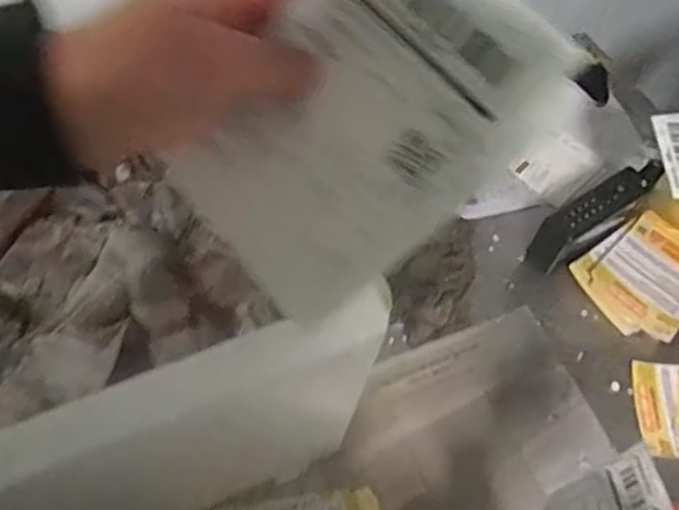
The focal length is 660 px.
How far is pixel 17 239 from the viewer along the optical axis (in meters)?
0.60

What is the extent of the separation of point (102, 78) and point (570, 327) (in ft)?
2.18

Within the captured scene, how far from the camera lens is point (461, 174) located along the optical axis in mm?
261

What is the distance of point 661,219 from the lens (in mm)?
817

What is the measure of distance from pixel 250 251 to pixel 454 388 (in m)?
0.48

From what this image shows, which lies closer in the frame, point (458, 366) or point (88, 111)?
point (88, 111)

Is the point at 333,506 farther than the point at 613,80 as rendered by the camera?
No

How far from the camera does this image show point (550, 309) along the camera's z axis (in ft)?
2.55

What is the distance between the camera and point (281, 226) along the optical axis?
0.966 feet

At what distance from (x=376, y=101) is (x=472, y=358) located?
53.0 centimetres

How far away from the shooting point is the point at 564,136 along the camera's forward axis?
894 mm

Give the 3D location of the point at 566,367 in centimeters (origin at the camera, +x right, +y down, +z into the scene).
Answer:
(24.8, 12.4, 74.7)

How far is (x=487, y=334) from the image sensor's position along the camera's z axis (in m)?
0.76

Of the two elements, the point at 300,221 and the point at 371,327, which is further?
the point at 371,327

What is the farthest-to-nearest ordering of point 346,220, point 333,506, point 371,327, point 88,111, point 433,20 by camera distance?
point 333,506, point 371,327, point 346,220, point 433,20, point 88,111

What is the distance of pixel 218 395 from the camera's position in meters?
0.38

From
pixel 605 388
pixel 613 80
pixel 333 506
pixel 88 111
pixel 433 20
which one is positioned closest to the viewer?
pixel 88 111

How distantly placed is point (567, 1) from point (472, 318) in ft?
1.61

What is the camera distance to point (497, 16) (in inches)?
9.32

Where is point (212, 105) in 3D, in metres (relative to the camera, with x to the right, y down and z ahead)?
(-0.045, -0.053, 0.232)

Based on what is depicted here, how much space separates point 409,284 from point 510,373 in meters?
0.15

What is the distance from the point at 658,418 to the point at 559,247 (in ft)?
0.68

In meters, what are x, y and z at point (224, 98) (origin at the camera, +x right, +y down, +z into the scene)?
(-0.041, -0.055, 0.232)
